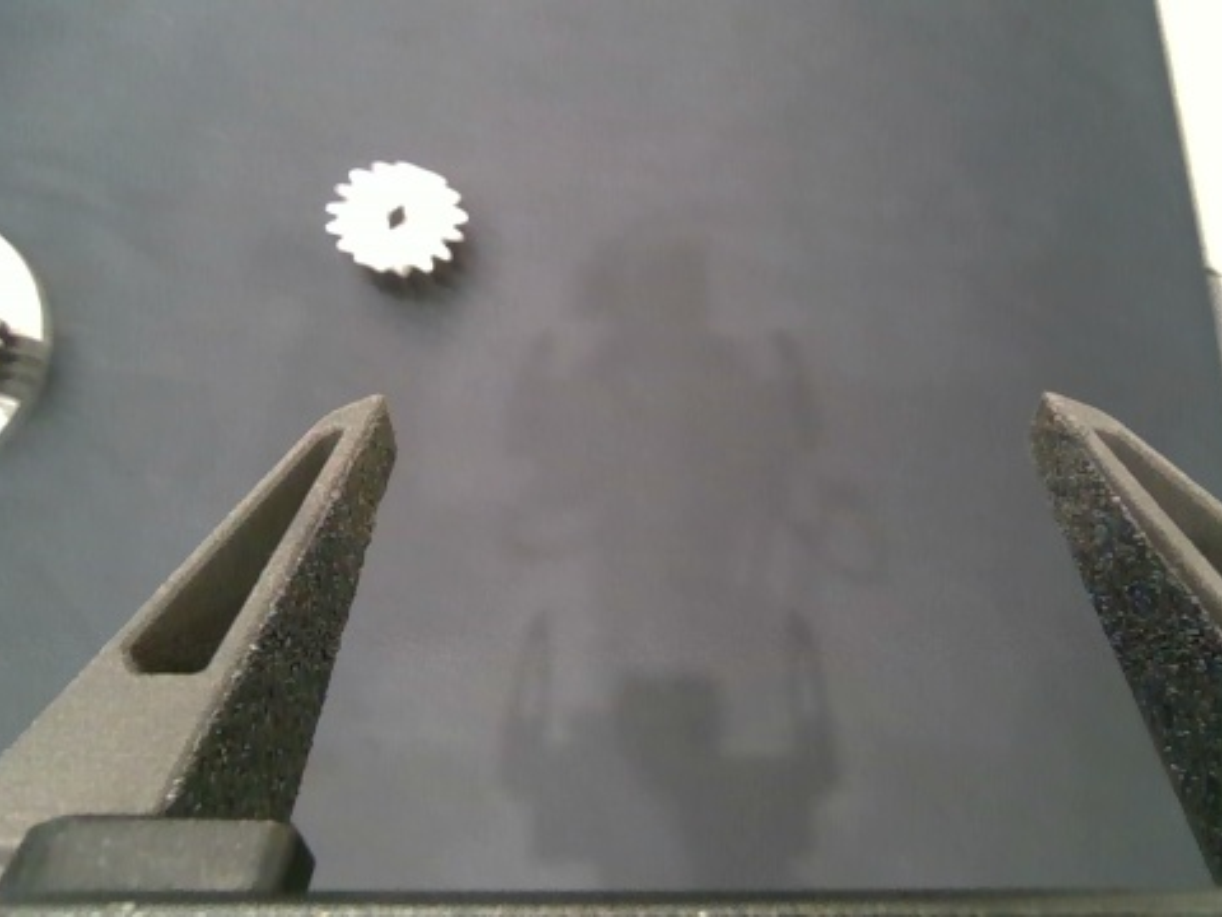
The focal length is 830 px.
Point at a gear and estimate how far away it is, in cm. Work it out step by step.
Pixel: (400, 217)
Edges: (371, 269), (422, 169)
Span in the image = sqrt((422 - 371)**2 + (269 - 169)**2) = 112 px
Physical span ~ 4.9 cm
Depth = focal length * physical span / span in the image = 830 * 4.9 / 112 = 36.3 cm
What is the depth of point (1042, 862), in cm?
32.5
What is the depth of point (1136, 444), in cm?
11.0
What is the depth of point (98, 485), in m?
0.351
